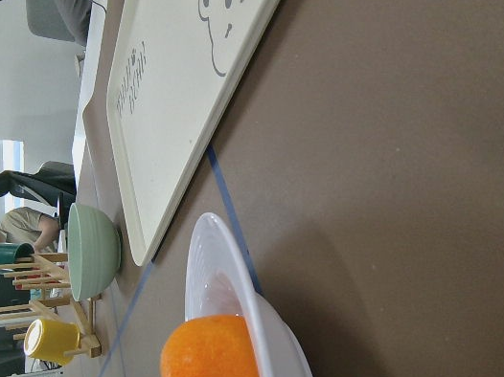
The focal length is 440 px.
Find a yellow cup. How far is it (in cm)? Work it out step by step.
Pixel: (49, 338)
Edge pixels: (26, 333), (78, 347)
Size in pixels = √((78 − 26)² + (347 − 333)²) = 54 px
Actual size ≈ 9.3 cm
Depth = focal length × actual size / size in pixels = 440 × 9.3 / 54 = 75.8 cm
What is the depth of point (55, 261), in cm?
98.0
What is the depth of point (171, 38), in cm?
39.5
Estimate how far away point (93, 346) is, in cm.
74.9
